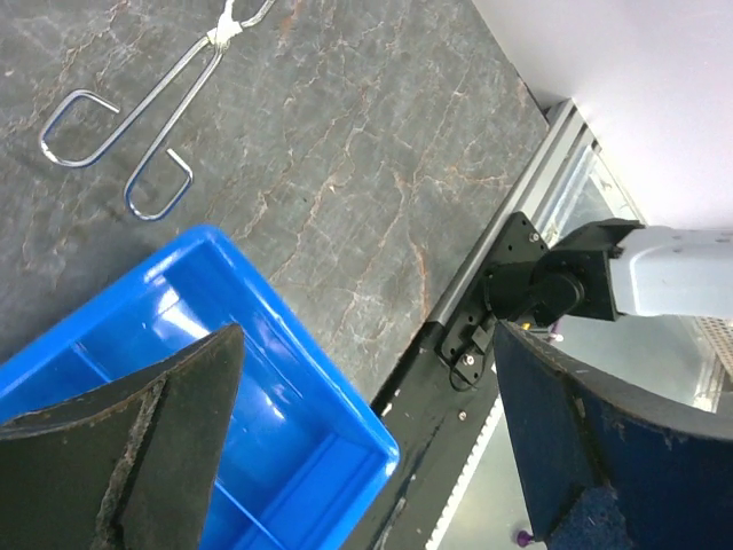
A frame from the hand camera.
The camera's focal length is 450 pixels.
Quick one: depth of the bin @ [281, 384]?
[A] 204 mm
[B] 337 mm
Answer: [B]
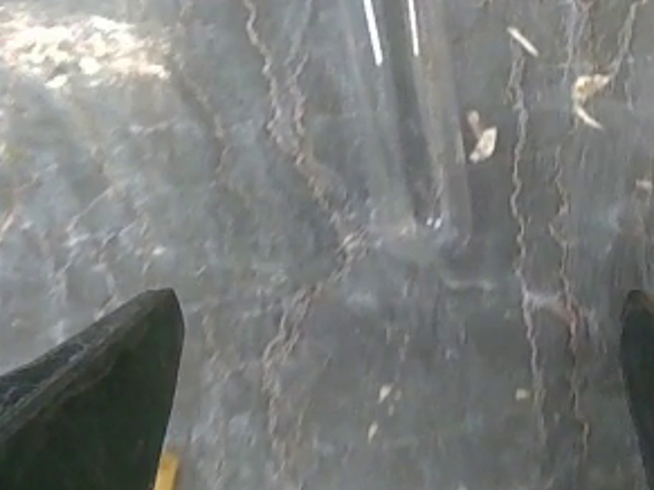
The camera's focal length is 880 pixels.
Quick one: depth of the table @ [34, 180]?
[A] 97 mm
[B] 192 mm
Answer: [B]
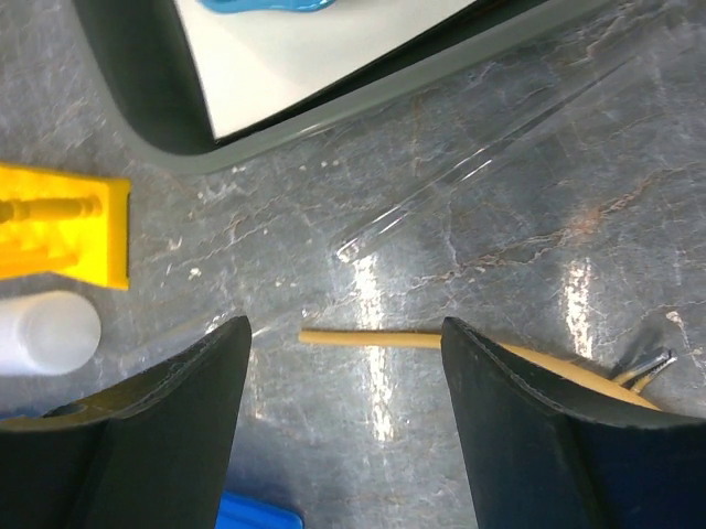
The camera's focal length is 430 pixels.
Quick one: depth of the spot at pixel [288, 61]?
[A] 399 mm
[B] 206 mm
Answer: [B]
